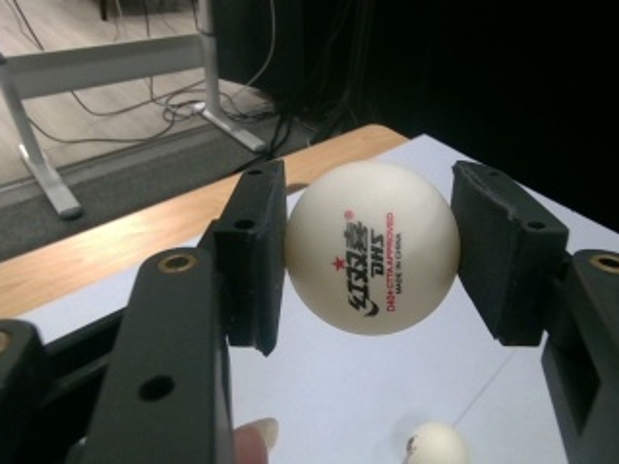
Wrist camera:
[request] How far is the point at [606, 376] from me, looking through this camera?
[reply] 0.2 ft
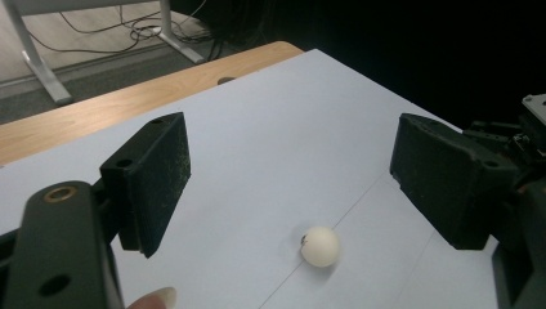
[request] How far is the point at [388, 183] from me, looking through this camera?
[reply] 1.3 ft
